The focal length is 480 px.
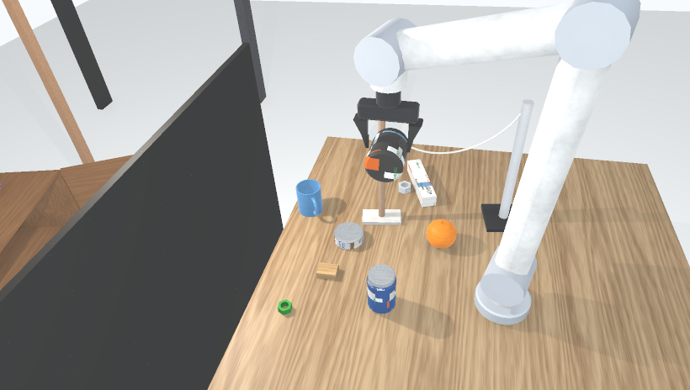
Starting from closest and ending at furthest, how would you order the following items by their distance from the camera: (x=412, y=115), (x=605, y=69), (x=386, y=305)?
(x=605, y=69), (x=412, y=115), (x=386, y=305)

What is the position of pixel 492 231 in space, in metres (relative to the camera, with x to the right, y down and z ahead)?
(0.425, 0.105, 1.368)

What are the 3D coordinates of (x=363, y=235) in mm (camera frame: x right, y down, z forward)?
(51, 116, 1349)

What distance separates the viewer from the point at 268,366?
3.536ft

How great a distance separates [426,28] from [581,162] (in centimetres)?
100.7

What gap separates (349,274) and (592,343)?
59.8cm

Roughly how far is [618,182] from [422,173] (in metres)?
0.620

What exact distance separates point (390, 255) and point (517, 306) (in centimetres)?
35.5

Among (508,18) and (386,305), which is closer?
(508,18)

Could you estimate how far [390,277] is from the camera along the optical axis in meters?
1.113

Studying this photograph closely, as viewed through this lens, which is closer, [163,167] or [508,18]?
[508,18]

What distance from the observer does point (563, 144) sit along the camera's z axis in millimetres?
819

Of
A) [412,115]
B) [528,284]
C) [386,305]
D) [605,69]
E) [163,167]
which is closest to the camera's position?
[605,69]

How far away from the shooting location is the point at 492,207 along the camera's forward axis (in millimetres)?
1431

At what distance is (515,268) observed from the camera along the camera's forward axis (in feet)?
3.409

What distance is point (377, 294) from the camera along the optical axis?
3.682 feet

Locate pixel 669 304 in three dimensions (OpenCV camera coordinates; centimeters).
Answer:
(78.6, 26.6, 115.2)

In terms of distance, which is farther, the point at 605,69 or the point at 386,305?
the point at 386,305

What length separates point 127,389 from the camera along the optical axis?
118.6 centimetres

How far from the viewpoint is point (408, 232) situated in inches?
54.63

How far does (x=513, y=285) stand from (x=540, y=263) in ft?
0.896

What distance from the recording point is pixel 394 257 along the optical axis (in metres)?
1.315

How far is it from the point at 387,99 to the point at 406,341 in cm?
55.8
